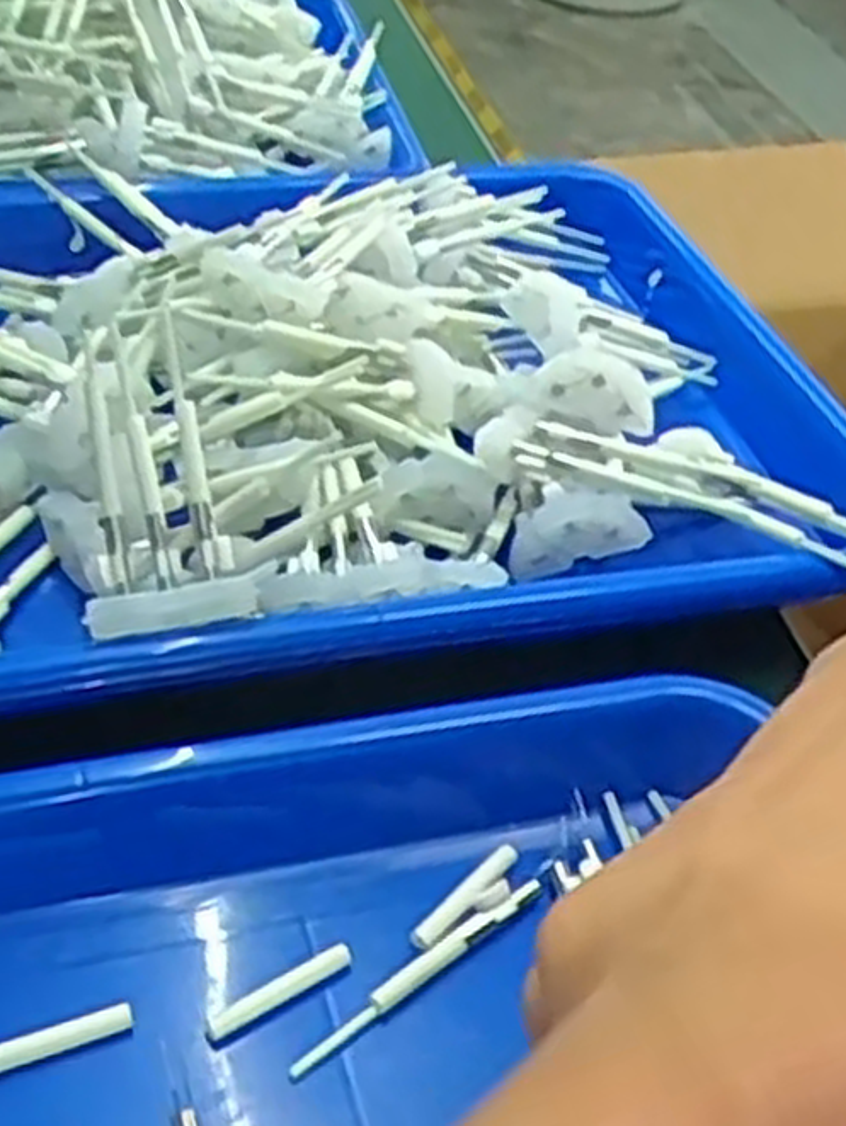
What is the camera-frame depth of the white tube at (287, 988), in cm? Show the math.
Edges: (206, 1036), (350, 950)
Physical span across the view ≈ 3.5 cm
Span in pixels = √((350 - 206)² + (1036 - 950)²) = 168 px
Focal length ≈ 1310 px
Distance from the camera = focal length × physical span / span in pixels = 1310 × 3.5 / 168 = 27.3 cm
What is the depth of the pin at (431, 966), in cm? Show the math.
Edges: (289, 1075), (538, 879)
Physical span across the view ≈ 6.7 cm
Span in pixels = √((538 - 289)² + (1075 - 879)²) = 317 px
Distance from the camera = focal length × physical span / span in pixels = 1310 × 6.7 / 317 = 27.7 cm
